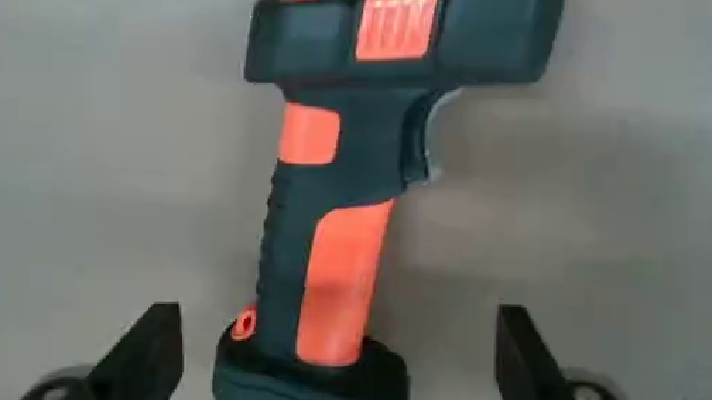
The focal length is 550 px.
Before approaching the orange barcode scanner @ (369, 171), the arm must first move 0.7 cm to the right and 3.7 cm up.
The along-axis distance from the fingertips to the orange barcode scanner @ (369, 171) works out to 2.4 cm.
